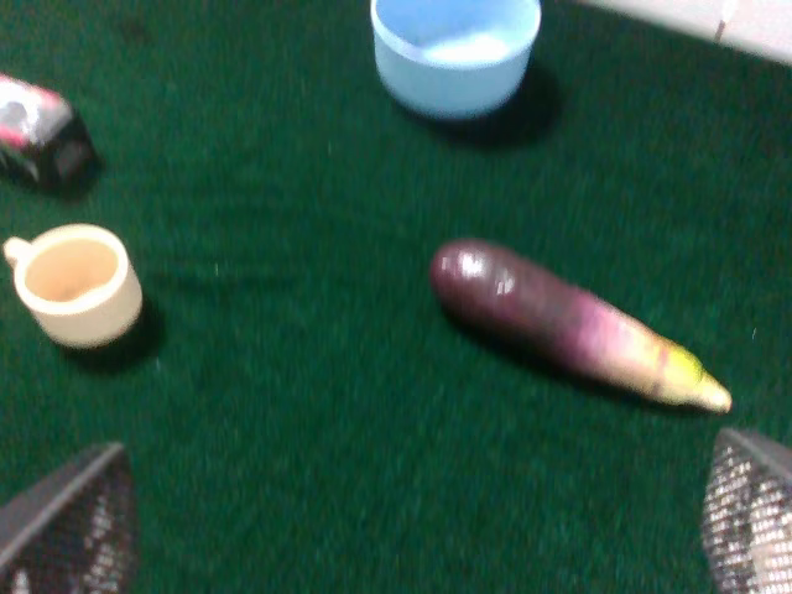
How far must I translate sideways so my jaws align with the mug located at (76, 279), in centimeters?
My estimate is 18.3 cm left.

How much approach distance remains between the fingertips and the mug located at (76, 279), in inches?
Close to 11.8 in.

